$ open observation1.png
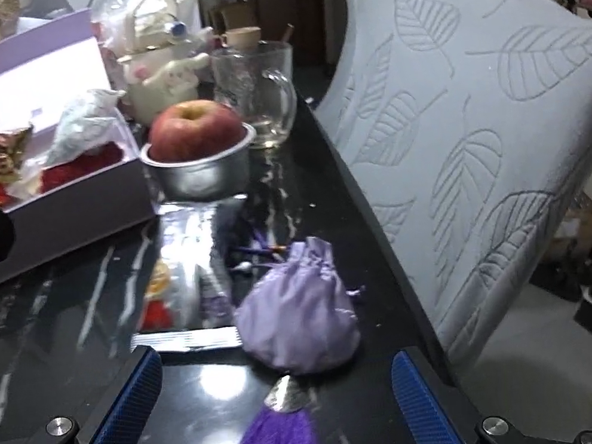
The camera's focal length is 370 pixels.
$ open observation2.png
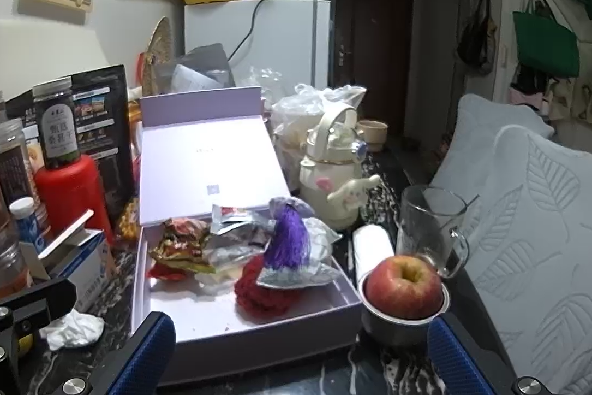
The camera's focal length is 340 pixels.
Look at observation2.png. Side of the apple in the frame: right.
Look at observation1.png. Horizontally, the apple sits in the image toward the left.
